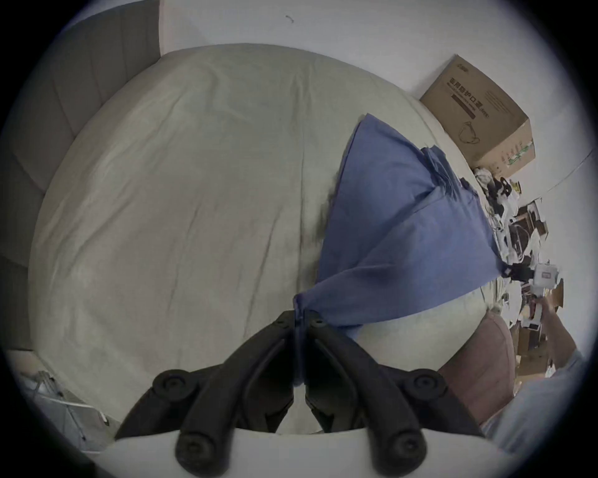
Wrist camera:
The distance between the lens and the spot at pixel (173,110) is 0.207 m.
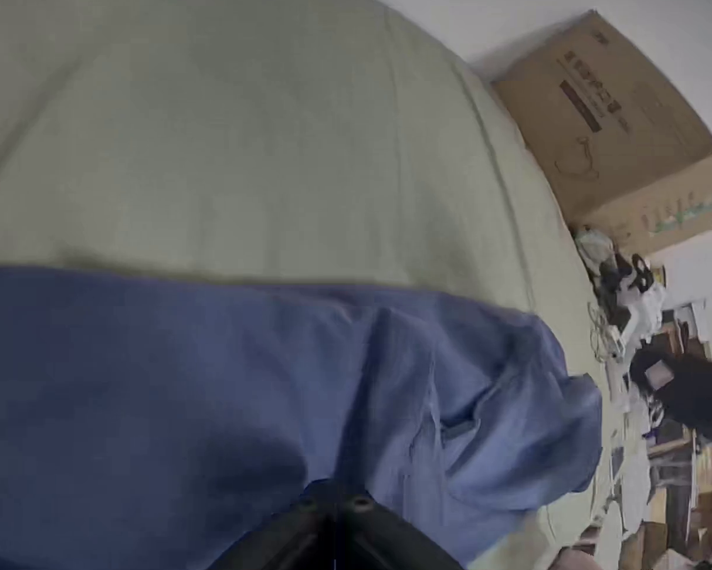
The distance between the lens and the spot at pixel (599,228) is 0.745 m.
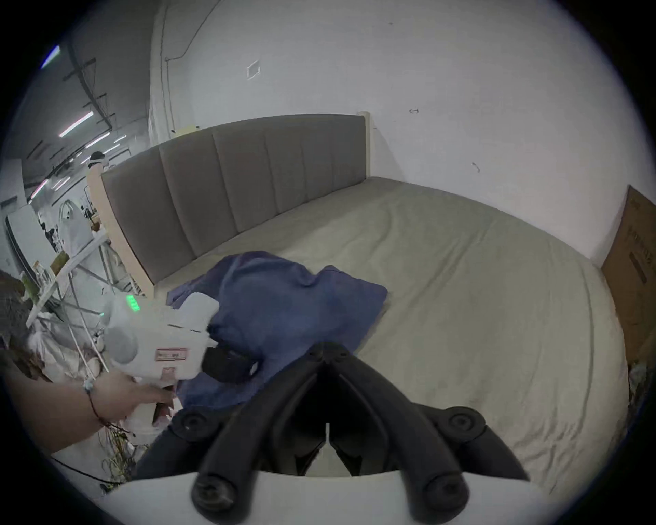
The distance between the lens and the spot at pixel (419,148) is 0.796 m.
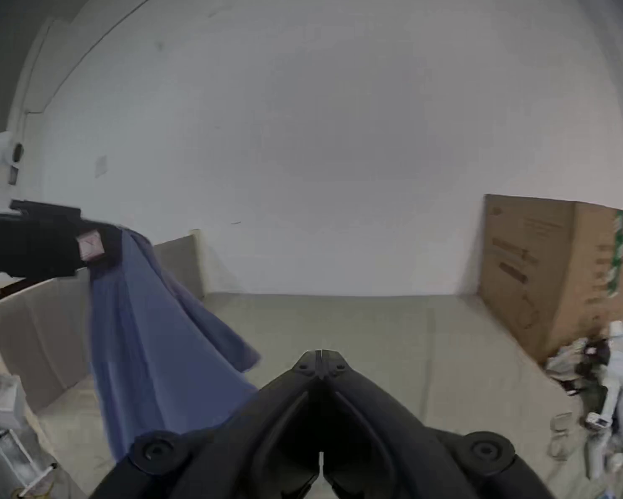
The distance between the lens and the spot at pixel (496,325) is 0.706 m.
